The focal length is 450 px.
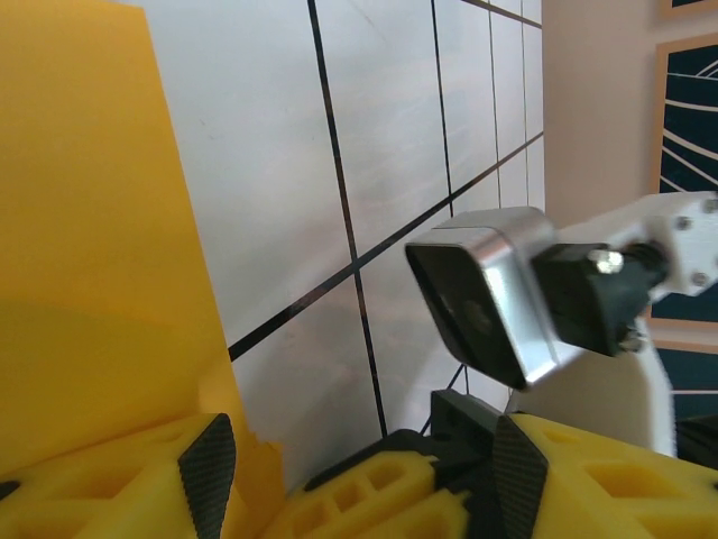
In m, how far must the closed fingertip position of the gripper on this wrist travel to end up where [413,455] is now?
0.039

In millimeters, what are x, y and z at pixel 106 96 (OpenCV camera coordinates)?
(-45, -32, 79)

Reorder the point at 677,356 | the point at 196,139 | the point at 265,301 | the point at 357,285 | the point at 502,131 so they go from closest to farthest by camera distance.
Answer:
1. the point at 196,139
2. the point at 265,301
3. the point at 357,285
4. the point at 502,131
5. the point at 677,356

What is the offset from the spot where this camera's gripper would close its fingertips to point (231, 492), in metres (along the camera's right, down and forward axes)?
(-0.032, 0.020, 0.015)

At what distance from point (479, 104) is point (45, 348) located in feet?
0.867

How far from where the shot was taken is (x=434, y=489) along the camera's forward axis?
4.54 inches

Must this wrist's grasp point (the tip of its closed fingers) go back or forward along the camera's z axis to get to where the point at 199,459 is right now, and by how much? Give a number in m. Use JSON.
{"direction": "back", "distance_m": 0.017}

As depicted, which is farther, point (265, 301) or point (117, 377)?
point (265, 301)

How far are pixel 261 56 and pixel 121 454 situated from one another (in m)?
0.097

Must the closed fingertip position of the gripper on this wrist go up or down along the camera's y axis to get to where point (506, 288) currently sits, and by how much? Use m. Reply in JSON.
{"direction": "up", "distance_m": 0.031}

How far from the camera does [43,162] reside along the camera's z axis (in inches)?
2.80

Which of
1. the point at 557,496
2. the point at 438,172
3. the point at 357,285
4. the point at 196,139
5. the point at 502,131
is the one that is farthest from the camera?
the point at 502,131

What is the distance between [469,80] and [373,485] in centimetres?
22.3

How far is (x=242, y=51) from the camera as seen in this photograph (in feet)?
0.357

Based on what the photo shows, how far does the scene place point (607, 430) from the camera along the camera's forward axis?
0.115 metres

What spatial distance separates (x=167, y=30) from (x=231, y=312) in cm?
6.3

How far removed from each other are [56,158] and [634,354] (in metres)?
0.121

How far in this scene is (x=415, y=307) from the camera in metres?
0.205

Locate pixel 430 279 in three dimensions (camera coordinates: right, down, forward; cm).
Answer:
(2.1, 0.2, 12.8)

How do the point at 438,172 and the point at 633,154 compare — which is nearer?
the point at 438,172

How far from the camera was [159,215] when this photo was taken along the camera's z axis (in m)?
0.090

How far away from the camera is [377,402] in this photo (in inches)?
6.97

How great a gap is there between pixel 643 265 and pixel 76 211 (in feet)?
0.366

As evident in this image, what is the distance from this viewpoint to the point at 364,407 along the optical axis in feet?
0.552

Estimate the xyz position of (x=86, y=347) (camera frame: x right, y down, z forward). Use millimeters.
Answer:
(-48, 13, 78)

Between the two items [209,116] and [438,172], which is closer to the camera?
[209,116]

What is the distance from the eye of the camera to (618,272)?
9.1 cm
